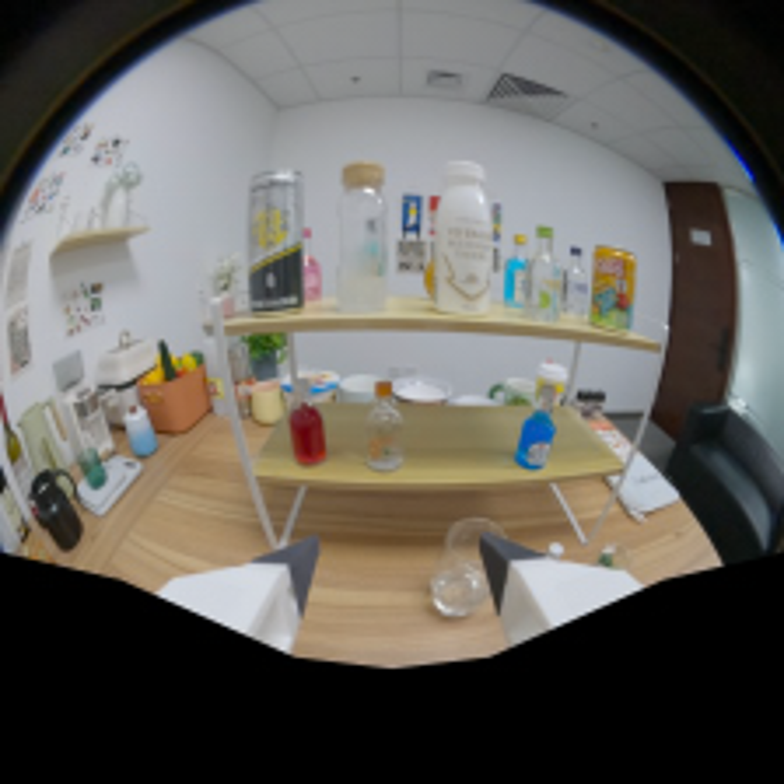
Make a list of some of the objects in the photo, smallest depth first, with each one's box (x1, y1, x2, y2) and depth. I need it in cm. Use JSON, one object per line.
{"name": "black and silver can", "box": [248, 172, 304, 312], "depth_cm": 21.3}
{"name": "orange can", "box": [588, 245, 637, 332], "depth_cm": 23.3}
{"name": "white bottle", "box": [434, 161, 494, 315], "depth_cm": 23.8}
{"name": "clear glass bottle", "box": [532, 224, 564, 322], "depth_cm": 24.6}
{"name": "clear glass bottle", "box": [336, 161, 388, 312], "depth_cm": 24.9}
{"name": "clear glass", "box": [430, 518, 508, 616], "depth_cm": 25.2}
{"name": "clear glass bottle", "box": [368, 382, 402, 472], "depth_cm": 30.6}
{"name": "blue bottle", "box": [514, 385, 556, 469], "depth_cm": 30.8}
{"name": "red bottle", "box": [290, 392, 326, 466], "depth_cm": 31.0}
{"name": "clear glass bottle", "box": [564, 248, 592, 322], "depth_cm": 33.1}
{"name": "clear glass bottle", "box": [504, 234, 528, 315], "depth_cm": 33.6}
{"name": "clear glass bottle", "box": [304, 228, 322, 301], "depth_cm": 34.8}
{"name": "two-tier wooden shelf", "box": [206, 298, 662, 546], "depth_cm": 36.9}
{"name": "blue bottle", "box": [122, 406, 158, 458], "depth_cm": 53.0}
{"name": "orange basket", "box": [136, 364, 210, 434], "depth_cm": 62.0}

